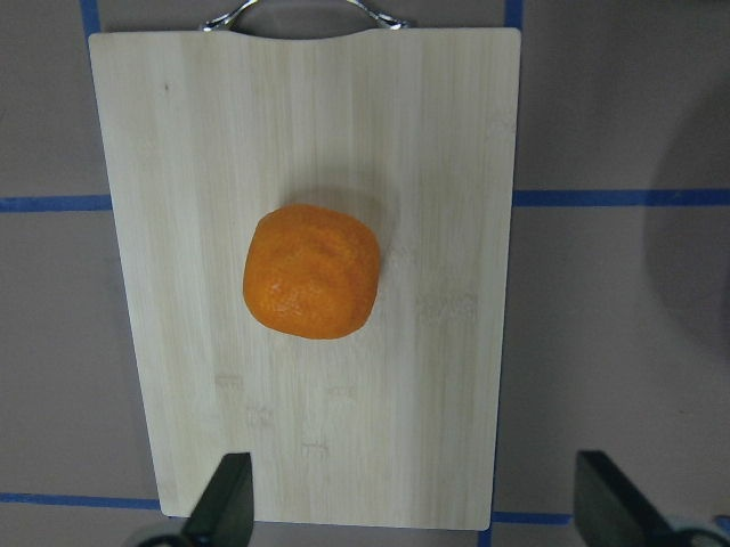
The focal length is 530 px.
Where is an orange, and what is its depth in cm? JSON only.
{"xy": [313, 262], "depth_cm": 27.0}
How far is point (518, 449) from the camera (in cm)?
38.2
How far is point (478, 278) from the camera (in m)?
0.332
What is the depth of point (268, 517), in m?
0.396
